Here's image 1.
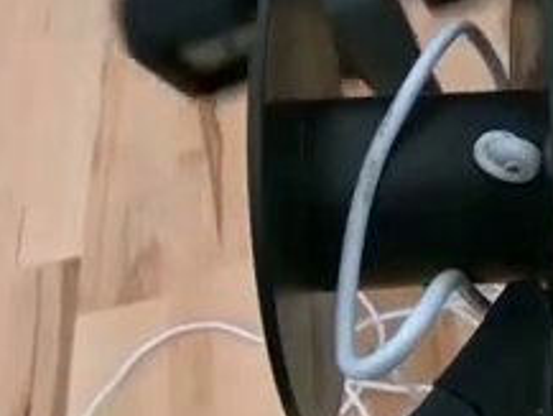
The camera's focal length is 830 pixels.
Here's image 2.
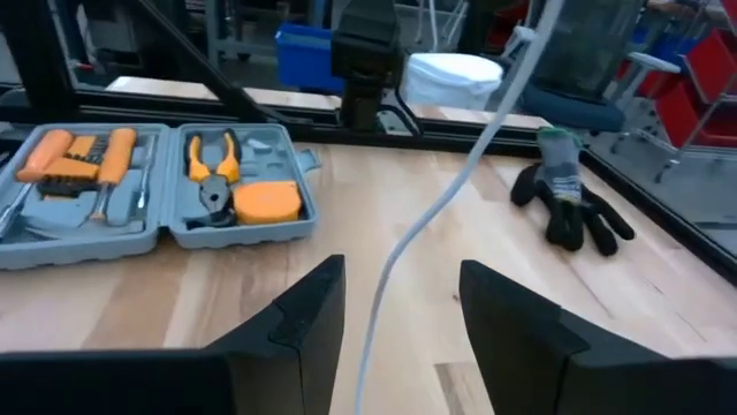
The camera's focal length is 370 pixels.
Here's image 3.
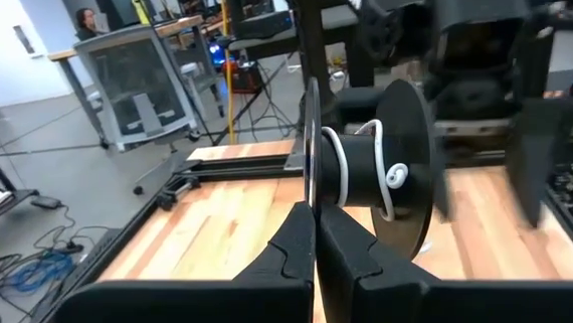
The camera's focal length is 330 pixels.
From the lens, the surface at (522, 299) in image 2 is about 79 mm away.
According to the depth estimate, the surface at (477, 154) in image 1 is 118 mm from the camera.
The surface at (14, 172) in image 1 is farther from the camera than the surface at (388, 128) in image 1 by 349 mm.
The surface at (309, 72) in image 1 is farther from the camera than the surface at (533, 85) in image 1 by 22 mm.
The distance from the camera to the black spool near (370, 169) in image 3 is 138 mm.
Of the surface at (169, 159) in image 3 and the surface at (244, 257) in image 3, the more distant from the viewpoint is the surface at (169, 159) in image 3.
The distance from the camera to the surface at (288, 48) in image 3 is 975 mm.
